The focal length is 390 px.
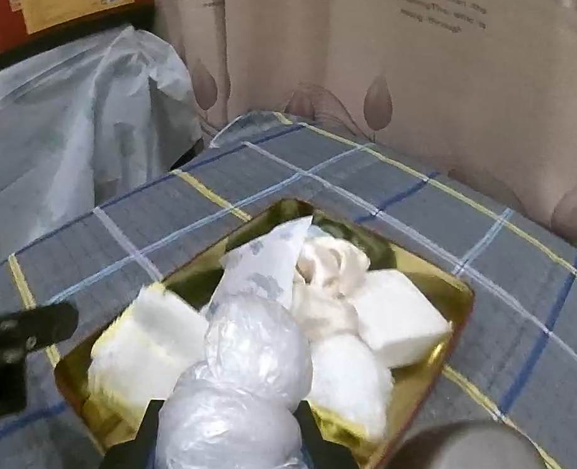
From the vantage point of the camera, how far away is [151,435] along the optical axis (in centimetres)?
8.6

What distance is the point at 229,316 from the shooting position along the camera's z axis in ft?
0.354

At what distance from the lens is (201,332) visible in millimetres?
203

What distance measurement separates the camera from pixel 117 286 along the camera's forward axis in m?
0.309

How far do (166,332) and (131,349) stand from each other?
22mm

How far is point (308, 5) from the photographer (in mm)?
486

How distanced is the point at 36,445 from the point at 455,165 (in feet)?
1.711

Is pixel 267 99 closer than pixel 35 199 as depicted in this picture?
Yes

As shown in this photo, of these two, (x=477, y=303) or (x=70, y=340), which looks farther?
(x=477, y=303)

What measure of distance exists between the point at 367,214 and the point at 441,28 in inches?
9.48

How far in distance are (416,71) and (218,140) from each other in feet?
1.021

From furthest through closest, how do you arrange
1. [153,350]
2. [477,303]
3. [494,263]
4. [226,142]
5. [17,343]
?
1. [226,142]
2. [494,263]
3. [477,303]
4. [153,350]
5. [17,343]

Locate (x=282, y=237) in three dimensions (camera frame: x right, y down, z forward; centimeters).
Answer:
(-0.4, 0.2, 24.9)

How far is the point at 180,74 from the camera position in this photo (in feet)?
2.543

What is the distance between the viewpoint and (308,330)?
0.211m

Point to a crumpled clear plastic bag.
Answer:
[238,453]

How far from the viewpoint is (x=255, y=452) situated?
0.082 meters

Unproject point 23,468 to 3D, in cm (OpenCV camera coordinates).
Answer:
(-16.7, 14.4, 16.9)
